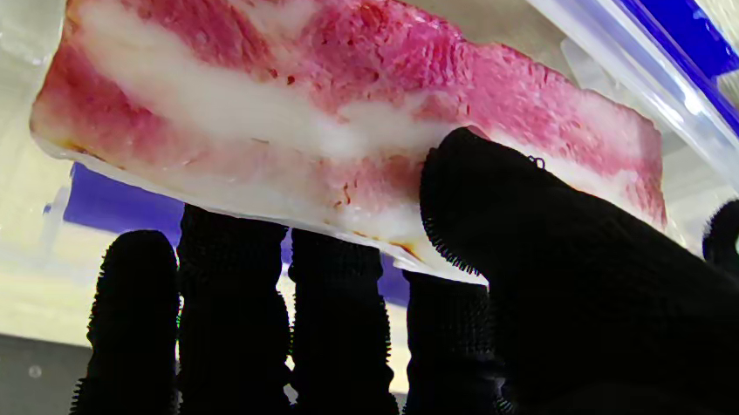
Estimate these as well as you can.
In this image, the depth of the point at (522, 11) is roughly 15.2 centimetres.
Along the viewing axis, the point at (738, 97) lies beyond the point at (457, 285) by 7.9 centimetres.
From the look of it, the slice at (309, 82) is 9.6 centimetres from the camera.
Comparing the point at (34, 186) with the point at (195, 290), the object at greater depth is the point at (34, 186).
